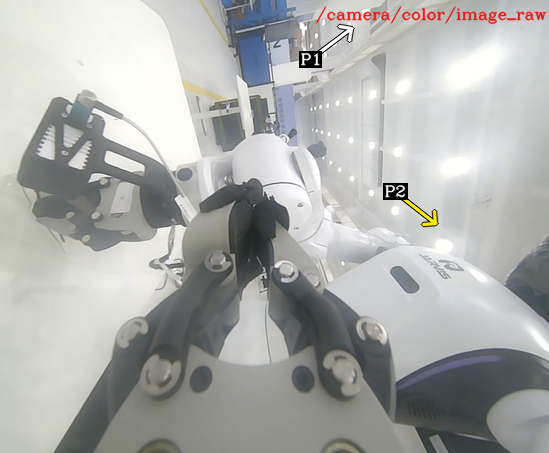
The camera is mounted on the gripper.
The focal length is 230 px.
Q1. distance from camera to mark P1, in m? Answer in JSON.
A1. {"value_m": 5.35}

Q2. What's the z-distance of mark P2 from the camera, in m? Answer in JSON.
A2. {"value_m": 4.99}

